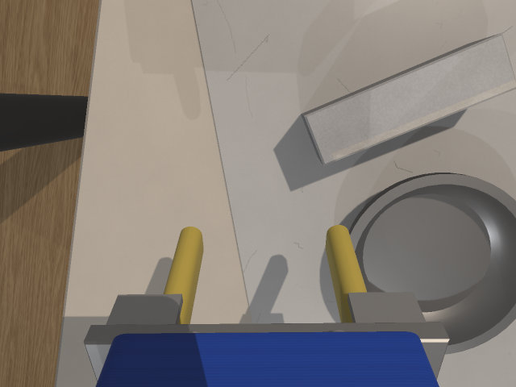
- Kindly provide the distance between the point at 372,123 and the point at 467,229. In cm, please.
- 7.7 cm
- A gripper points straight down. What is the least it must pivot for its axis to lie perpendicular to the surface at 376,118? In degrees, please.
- 0°
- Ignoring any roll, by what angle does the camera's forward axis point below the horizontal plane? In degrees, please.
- 77°
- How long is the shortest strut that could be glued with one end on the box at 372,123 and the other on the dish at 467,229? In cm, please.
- 2.1 cm
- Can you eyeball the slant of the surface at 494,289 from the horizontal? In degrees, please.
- 54°
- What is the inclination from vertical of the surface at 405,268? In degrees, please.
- 90°
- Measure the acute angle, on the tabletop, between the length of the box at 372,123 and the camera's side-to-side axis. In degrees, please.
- 23°
